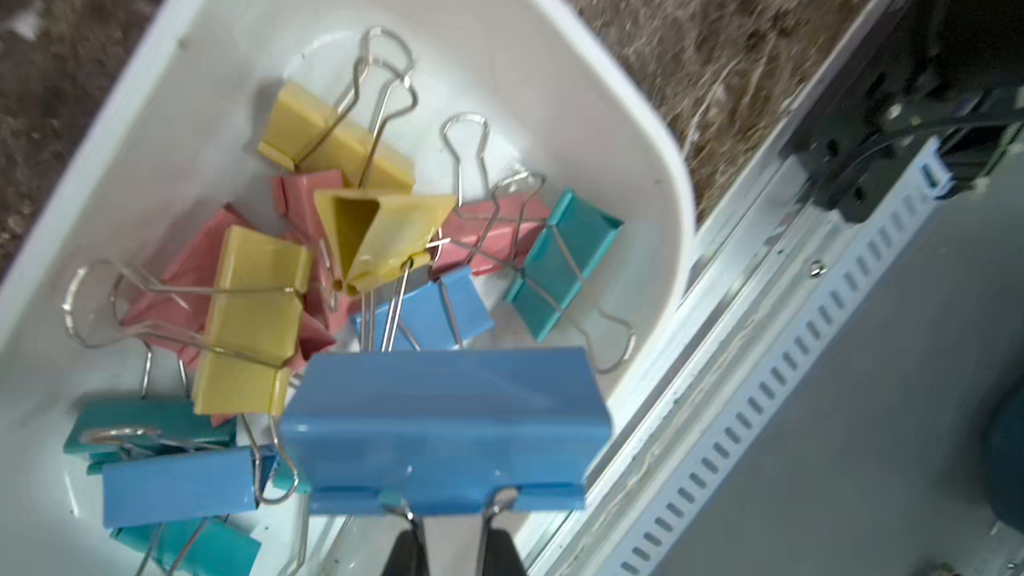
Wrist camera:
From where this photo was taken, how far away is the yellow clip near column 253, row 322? It's roughly 5.4 inches from the lens.
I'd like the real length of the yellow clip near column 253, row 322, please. It measures roughly 2.0 inches.
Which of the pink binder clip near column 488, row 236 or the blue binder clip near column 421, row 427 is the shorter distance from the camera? Going with the blue binder clip.
